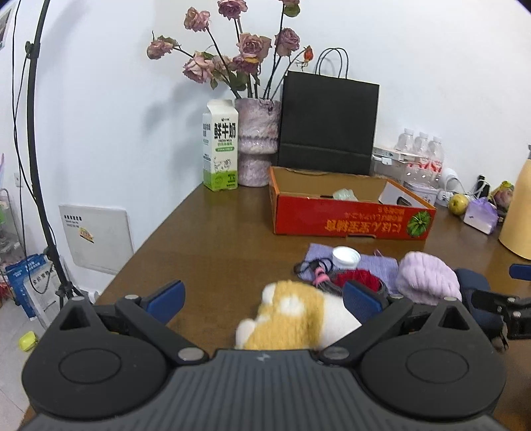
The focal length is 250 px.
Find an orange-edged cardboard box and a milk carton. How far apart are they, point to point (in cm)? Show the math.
Orange-edged cardboard box: pixel (388, 211), depth ≈ 41.0 cm
Milk carton: pixel (220, 121), depth ≈ 56.5 cm
Difference in the image plane ≈ 40.1 cm
Depth difference = 56.5 − 41.0 = 15.5 cm
Straight-line distance = √(difference in the image plane² + depth difference²) = √(40.1² + 15.5²) = 43.0 cm
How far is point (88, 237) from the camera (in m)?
0.918
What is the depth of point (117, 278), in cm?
28.3
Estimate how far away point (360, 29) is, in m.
0.563
